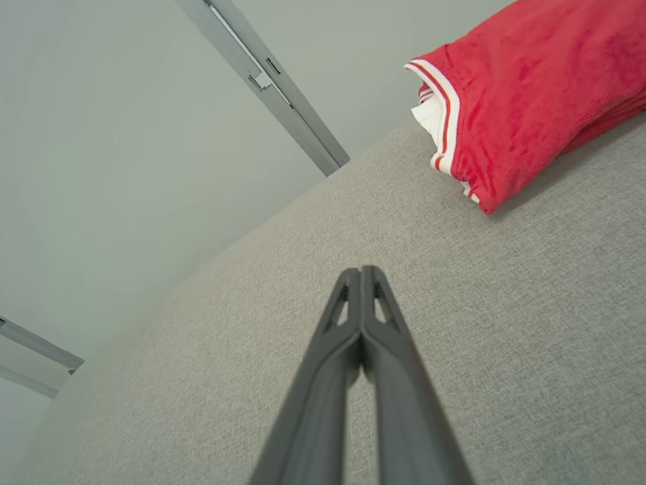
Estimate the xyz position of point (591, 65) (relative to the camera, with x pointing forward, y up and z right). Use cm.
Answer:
(20.3, 10.7, 16.1)

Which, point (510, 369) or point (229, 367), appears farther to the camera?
point (229, 367)

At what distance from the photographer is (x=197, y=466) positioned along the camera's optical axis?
268 millimetres

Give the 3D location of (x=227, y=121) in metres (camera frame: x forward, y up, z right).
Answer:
(0.733, 0.240, -0.188)

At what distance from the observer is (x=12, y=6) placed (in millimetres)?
615

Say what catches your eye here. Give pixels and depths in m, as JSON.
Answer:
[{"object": "garment", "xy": [584, 74], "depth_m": 0.205}]

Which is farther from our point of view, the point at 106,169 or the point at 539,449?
the point at 106,169

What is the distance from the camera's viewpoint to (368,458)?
0.628 feet

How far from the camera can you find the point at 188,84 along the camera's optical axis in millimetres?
693

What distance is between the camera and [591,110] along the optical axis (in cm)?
20.0

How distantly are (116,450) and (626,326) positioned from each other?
0.43 m

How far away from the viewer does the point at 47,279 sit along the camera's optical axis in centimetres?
93.2

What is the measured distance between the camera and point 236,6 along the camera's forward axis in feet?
2.08

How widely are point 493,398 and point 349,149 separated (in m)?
0.67

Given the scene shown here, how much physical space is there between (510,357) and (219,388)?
0.763ft

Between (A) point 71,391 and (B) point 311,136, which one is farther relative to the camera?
(B) point 311,136

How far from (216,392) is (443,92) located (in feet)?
1.04

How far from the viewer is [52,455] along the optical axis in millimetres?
457
